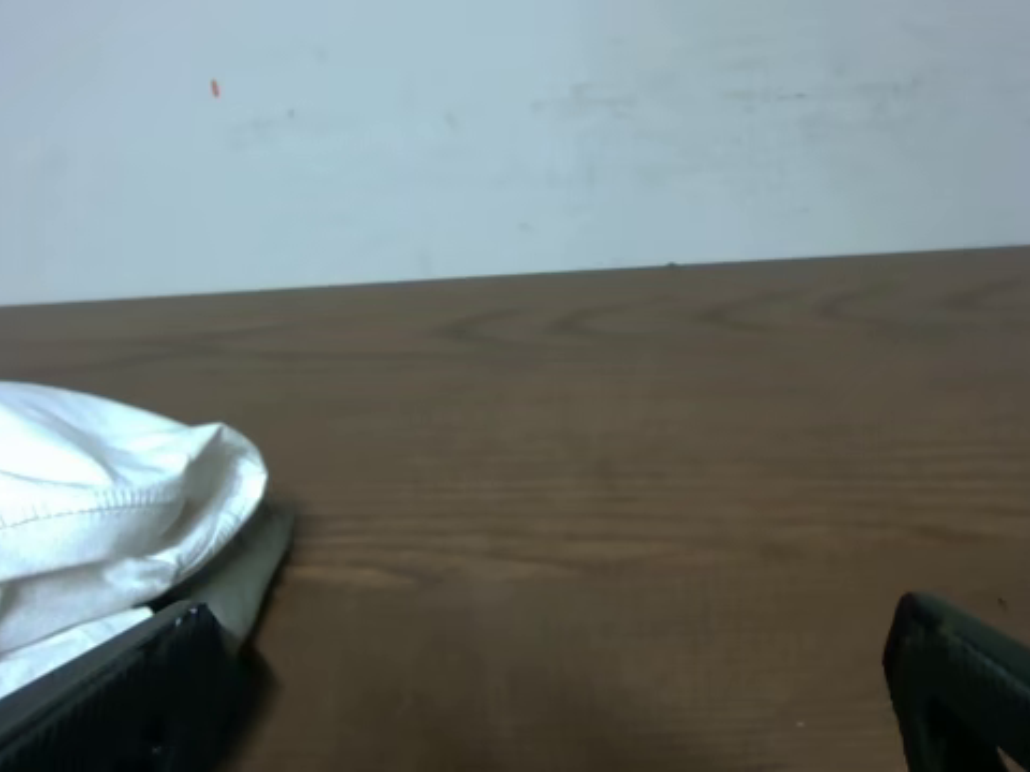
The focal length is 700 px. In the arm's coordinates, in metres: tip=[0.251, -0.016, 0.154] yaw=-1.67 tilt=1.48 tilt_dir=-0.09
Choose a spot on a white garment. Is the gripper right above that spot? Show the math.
White garment: at (22, 539)
Spot straight below the gripper: below the image
Error right in the image ≈ -0.148 m
Error up in the image ≈ 0.079 m
Image right, in the arm's axes = (cos(yaw), sin(yaw)) = (cos(-1.67), sin(-1.67)) = (-0.099, -0.995)
Image up, in the arm's axes = (-sin(yaw), cos(yaw)) = (0.995, -0.099)
Move = error right * image right + error up * image up = -0.148 * (-0.099, -0.995) + 0.079 * (0.995, -0.099) = (0.093, 0.139) m
New position = tip + move = (0.251, -0.016) + (0.093, 0.139) = (0.344, 0.123) m
Length of the move = sqrt(0.093^2 + 0.139^2) = 0.167 m
Lined up (within 0.02 m)? 0.167 >= 0.02, so no
